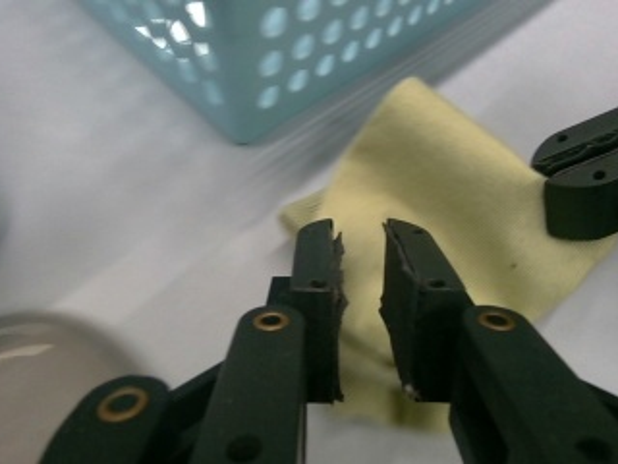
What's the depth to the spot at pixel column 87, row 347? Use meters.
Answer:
The spot at pixel column 87, row 347 sits about 0.123 meters away.
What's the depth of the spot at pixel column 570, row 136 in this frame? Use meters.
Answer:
Depth: 0.103 meters.
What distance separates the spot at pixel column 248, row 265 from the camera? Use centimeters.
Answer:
The spot at pixel column 248, row 265 sits about 14.5 centimeters away.
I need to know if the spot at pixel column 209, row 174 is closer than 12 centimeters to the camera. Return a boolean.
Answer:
false
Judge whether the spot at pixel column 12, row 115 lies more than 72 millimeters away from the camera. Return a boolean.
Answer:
true
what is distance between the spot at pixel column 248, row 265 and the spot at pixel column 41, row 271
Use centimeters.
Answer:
roughly 6.5 centimeters
